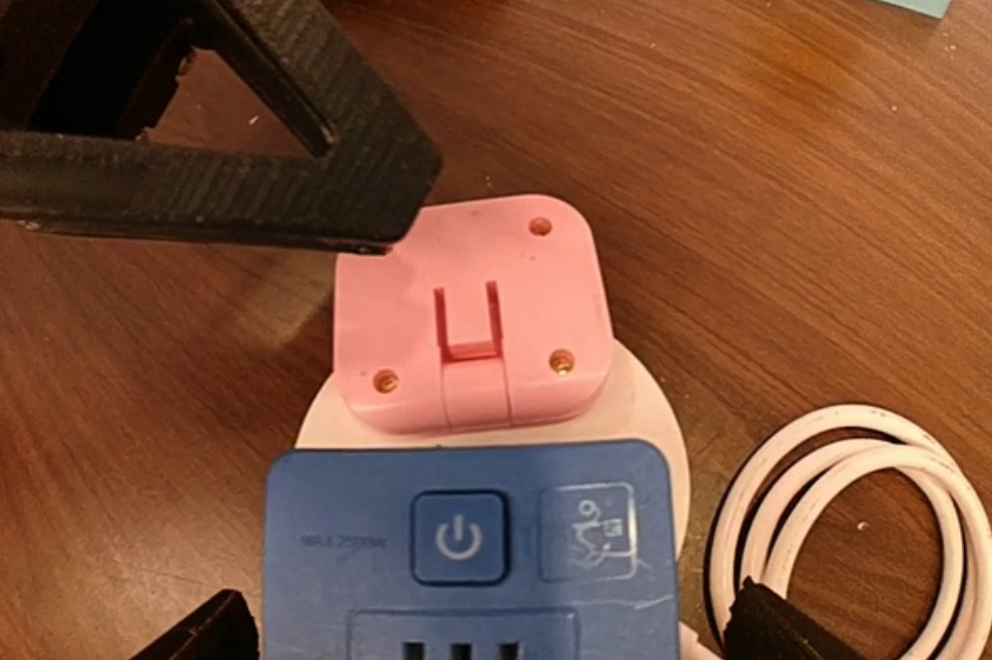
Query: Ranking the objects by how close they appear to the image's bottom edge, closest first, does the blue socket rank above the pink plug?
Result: yes
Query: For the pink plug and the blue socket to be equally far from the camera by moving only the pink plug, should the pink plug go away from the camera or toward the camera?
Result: toward the camera
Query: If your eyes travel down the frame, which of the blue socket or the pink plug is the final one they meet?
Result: the blue socket
